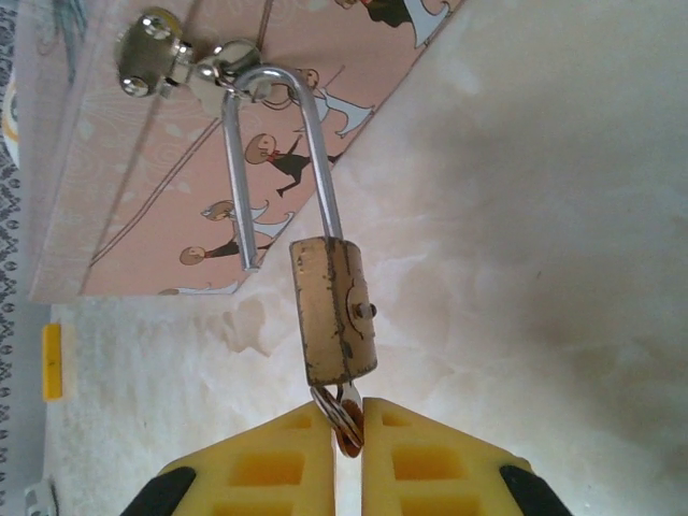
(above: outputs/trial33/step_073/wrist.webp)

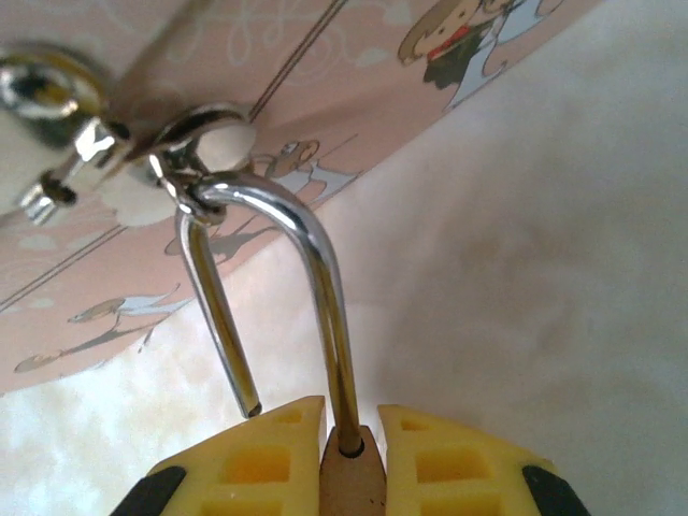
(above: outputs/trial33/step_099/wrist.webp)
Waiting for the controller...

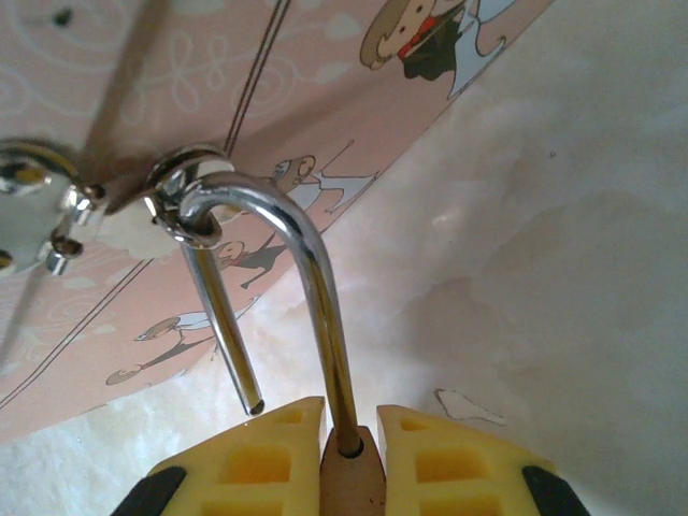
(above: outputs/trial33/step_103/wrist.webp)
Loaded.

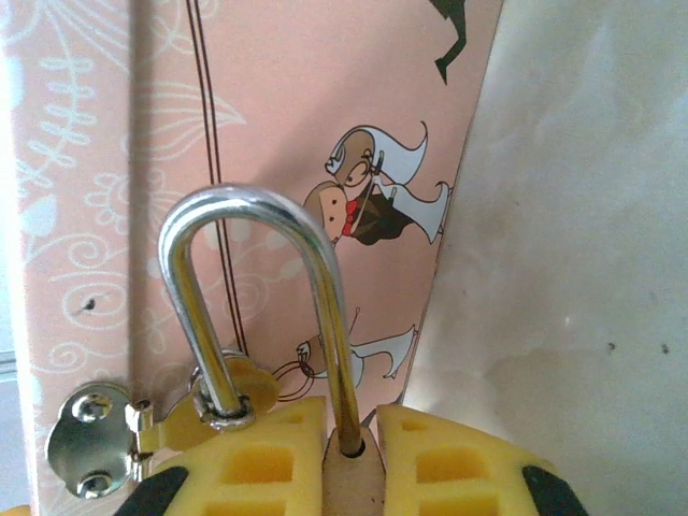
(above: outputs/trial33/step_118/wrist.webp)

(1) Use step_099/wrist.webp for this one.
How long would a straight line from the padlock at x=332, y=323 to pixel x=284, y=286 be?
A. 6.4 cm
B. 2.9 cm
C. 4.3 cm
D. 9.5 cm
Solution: C.
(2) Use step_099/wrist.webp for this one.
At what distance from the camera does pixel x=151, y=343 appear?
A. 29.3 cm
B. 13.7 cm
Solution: B.
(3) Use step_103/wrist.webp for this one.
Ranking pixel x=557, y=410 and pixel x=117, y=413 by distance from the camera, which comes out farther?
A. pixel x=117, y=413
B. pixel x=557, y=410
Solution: A.
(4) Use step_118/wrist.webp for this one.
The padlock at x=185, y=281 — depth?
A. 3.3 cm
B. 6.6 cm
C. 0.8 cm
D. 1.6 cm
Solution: B.
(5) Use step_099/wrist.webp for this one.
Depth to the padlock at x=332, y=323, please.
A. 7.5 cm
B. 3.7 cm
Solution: A.
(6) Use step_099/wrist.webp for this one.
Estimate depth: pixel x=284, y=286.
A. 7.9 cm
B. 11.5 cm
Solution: B.
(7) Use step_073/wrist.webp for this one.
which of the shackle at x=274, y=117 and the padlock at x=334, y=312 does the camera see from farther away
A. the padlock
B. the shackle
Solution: B.
